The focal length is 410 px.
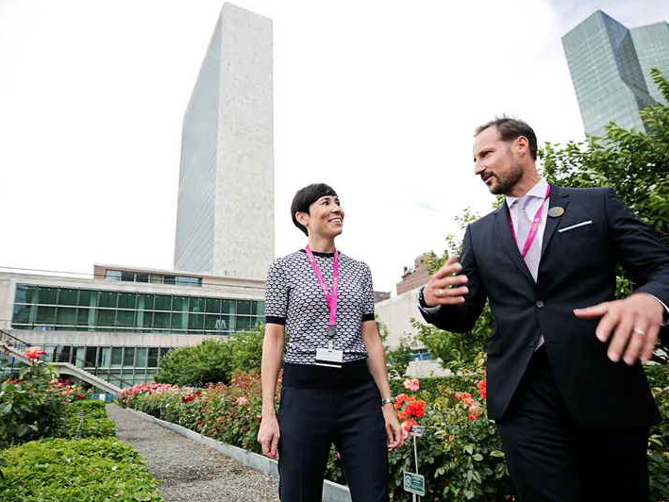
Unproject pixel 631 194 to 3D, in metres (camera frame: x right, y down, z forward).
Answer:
(6.62, -1.23, 9.63)

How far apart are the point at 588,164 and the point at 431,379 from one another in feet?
26.3

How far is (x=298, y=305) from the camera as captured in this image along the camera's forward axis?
2122 millimetres

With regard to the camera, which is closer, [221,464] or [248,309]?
[221,464]

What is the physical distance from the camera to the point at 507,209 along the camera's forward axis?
1.94 metres

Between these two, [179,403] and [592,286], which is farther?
[179,403]

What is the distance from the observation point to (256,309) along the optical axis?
42771 millimetres

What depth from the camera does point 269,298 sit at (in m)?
2.17

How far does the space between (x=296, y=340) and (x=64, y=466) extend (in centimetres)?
309

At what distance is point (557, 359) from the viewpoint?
4.93ft

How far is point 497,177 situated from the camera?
75.0 inches

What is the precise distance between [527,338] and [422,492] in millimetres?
2268

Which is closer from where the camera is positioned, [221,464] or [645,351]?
[645,351]

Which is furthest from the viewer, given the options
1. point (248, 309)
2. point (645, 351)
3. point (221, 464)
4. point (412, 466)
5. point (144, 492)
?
point (248, 309)

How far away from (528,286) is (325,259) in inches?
42.0

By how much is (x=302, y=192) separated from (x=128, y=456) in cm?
396

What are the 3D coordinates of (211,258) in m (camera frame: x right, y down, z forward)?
(-23.86, 1.50, 78.73)

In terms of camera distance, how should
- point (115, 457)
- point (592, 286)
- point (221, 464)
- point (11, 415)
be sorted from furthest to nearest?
1. point (221, 464)
2. point (115, 457)
3. point (11, 415)
4. point (592, 286)

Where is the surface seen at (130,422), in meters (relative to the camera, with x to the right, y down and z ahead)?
(-7.08, 5.95, 13.74)

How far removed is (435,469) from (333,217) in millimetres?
2640

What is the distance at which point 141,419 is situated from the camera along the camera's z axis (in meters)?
14.9

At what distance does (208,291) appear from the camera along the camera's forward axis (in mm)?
40745

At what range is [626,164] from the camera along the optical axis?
10.1m
